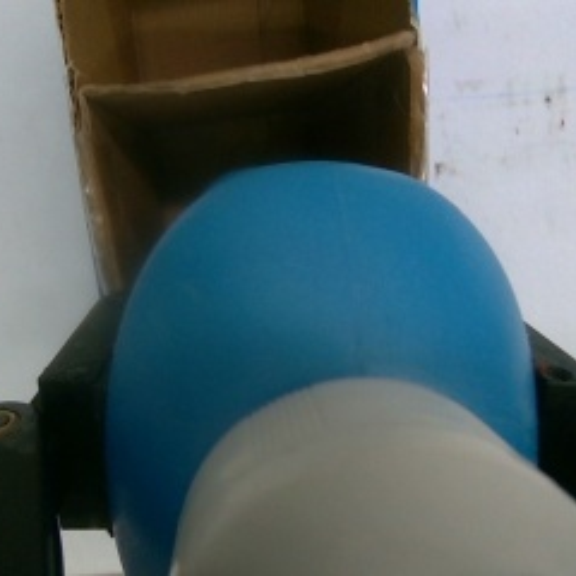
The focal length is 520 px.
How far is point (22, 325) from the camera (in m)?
0.338
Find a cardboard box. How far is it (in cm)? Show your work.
Location: (226, 85)
Edges: (77, 147), (424, 97)
Apparent size = √((424 - 77)² + (147 - 97)²) = 351 px
Actual size ≈ 10.1 cm
Depth = focal length × actual size / apparent size = 520 × 10.1 / 351 = 15.0 cm
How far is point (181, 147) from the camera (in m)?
0.301
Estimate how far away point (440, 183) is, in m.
0.321
